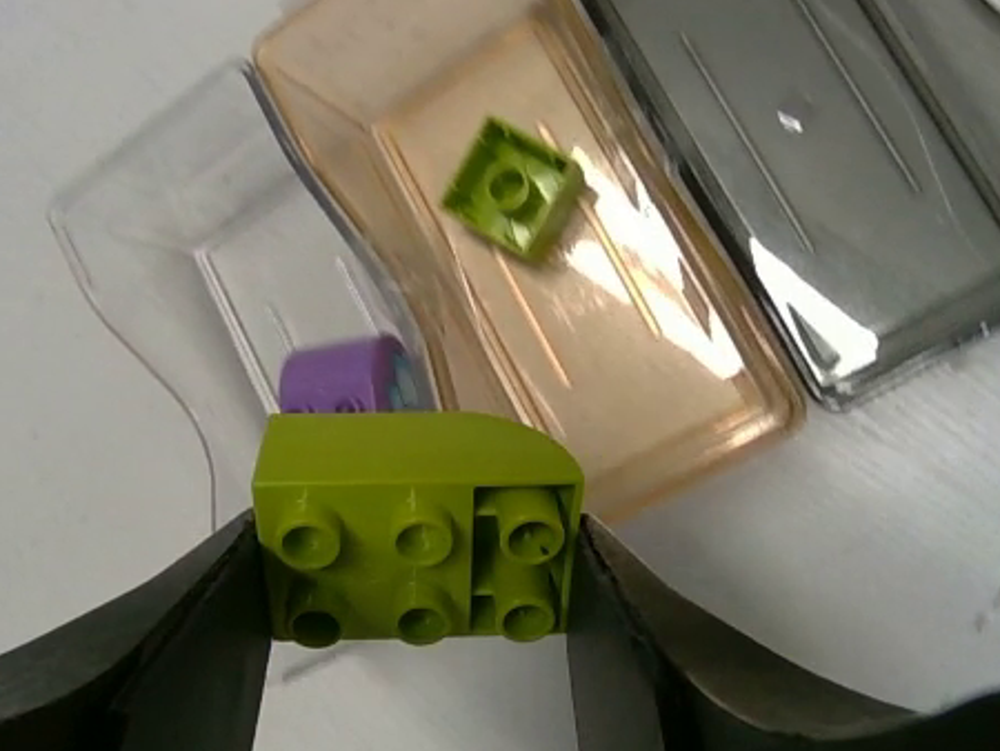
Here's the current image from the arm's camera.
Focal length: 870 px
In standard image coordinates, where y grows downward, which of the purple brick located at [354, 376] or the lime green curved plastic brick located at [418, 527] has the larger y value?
the lime green curved plastic brick
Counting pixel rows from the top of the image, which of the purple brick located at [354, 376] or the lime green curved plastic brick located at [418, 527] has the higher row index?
the lime green curved plastic brick
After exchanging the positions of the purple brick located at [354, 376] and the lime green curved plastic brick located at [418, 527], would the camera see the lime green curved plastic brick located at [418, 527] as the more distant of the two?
yes
